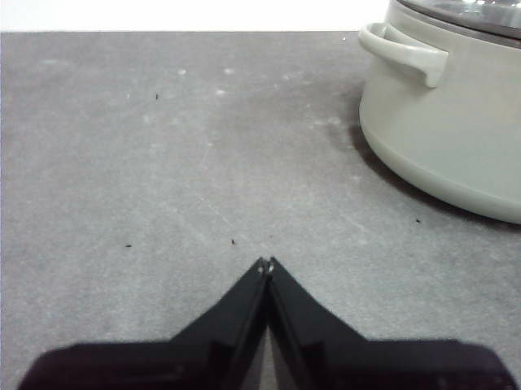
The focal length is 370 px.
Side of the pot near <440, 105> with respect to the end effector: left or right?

right

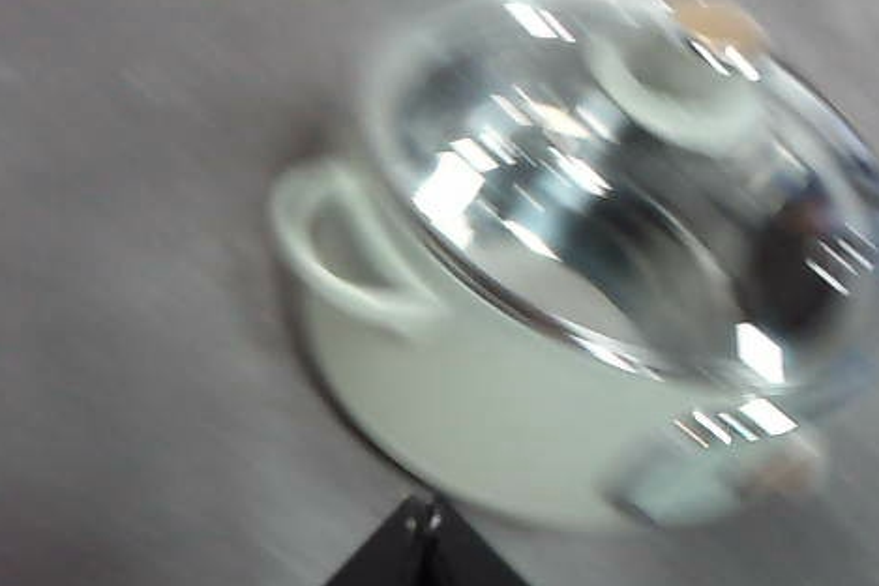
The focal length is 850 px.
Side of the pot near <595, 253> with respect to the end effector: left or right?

right

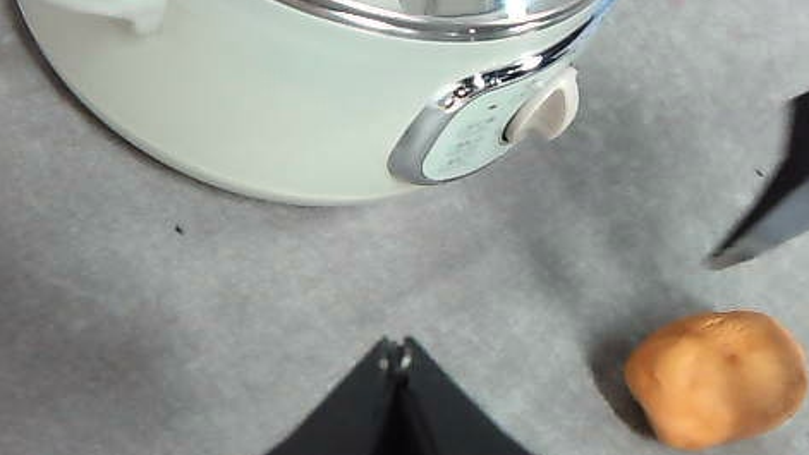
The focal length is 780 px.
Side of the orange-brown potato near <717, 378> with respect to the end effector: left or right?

right

